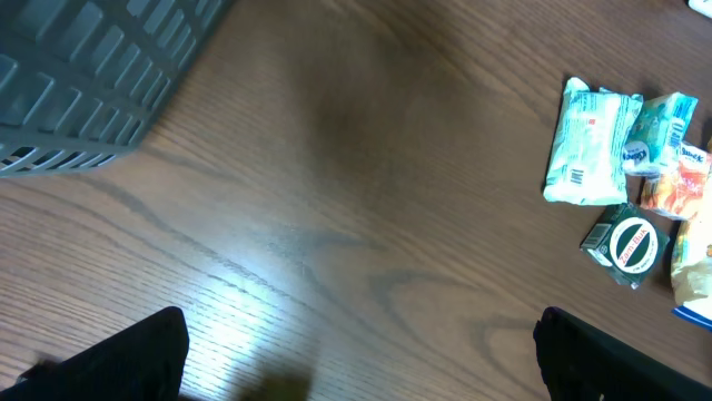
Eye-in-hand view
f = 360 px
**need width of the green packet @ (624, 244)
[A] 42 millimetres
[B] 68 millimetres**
[B] 68 millimetres

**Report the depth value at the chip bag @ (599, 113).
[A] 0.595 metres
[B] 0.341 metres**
[B] 0.341 metres

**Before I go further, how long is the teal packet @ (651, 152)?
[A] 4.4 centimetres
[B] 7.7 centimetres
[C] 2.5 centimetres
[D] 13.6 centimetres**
[B] 7.7 centimetres

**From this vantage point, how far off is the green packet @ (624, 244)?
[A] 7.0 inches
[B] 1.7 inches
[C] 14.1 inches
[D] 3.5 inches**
[C] 14.1 inches

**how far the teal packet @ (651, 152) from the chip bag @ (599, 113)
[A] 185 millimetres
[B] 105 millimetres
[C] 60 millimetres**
[C] 60 millimetres

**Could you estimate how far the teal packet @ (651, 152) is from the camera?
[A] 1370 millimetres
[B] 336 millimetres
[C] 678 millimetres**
[B] 336 millimetres

